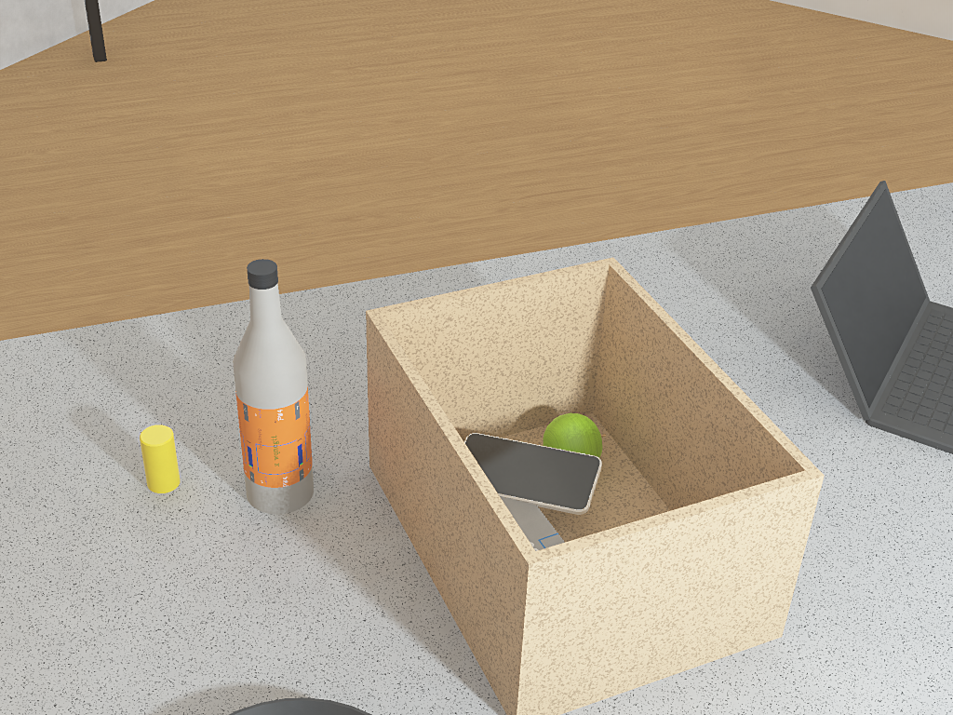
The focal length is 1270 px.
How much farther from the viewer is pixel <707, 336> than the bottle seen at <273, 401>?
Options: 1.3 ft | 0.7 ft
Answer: 1.3 ft
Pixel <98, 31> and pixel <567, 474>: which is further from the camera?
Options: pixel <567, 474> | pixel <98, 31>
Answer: pixel <98, 31>
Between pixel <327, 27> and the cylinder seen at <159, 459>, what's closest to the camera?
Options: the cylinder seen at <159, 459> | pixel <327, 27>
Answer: the cylinder seen at <159, 459>
